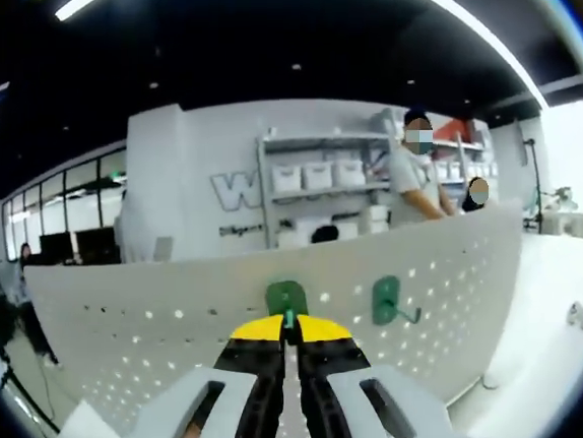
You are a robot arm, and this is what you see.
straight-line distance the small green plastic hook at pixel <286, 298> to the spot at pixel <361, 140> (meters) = 2.6
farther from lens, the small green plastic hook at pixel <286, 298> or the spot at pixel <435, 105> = spot at pixel <435, 105>
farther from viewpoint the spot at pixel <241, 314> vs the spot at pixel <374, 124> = spot at pixel <374, 124>
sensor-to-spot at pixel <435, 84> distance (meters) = 2.2
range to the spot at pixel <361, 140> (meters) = 2.4
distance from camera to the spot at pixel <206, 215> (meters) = 2.5
